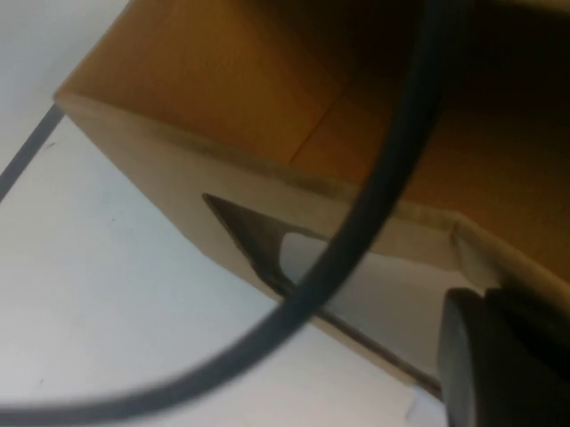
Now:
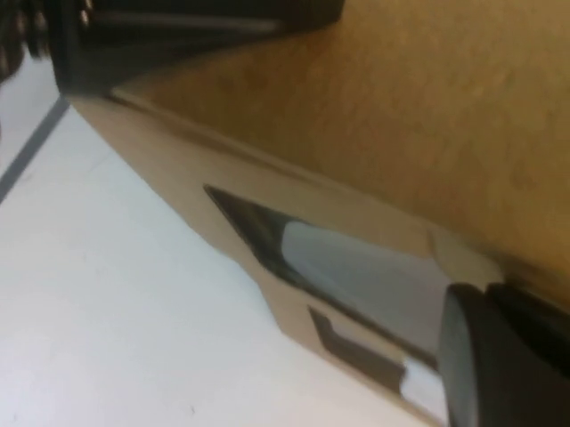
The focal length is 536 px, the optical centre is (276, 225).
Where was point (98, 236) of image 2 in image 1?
[125, 201]
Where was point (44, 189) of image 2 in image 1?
[68, 158]
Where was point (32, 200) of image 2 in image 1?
[55, 169]
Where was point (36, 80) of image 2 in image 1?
[56, 57]
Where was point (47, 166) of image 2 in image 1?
[70, 137]
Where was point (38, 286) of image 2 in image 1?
[64, 251]
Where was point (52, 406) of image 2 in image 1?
[82, 364]
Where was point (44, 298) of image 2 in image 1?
[71, 261]
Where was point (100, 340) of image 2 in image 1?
[131, 299]
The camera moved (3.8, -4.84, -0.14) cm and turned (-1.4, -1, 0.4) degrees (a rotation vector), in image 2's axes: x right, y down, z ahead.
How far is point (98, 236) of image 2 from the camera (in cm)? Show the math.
In image 1: (125, 201)
Lens distortion: small
Corrected for the turn = (125, 201) rotated by (1.4, 1, -0.4) degrees = (135, 189)
Parallax in y = 189 − 236 = -47 px
Pixels from centre = 189 − 225 = -36 px
Depth = (focal length × move down − pixels from centre × move ahead) ÷ parallax = (536 × (-4.84) − (-36) × (-0.14)) ÷ (-47) = (-2594.24 − 5.04) ÷ (-47) = -2599.28 ÷ (-47) = 55.3 cm
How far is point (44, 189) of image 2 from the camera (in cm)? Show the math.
In image 1: (68, 158)
Lens distortion: small
Corrected for the turn = (68, 158) rotated by (1.4, 1, -0.4) degrees = (78, 147)
Parallax in y = 147 − 189 = -42 px
Pixels from centre = 147 − 225 = -78 px
Depth = (focal length × move down − pixels from centre × move ahead) ÷ parallax = (536 × (-4.84) − (-78) × (-0.14)) ÷ (-42) = (-2594.24 − 10.92) ÷ (-42) = -2605.16 ÷ (-42) = 62.0 cm
